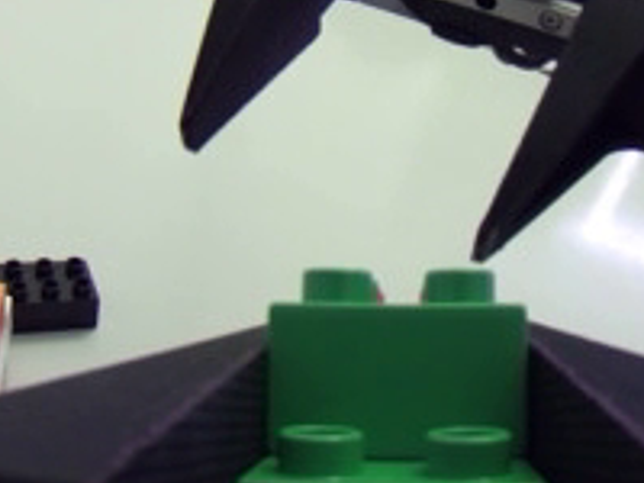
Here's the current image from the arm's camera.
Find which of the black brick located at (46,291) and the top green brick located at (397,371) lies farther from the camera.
Comparing how far the black brick located at (46,291) and the top green brick located at (397,371) are from the camera, the farther is the black brick.
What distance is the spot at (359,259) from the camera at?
In this image, the depth of the spot at (359,259) is roughly 464 mm.
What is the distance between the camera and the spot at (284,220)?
The distance between the lens and the spot at (284,220) is 481 mm.
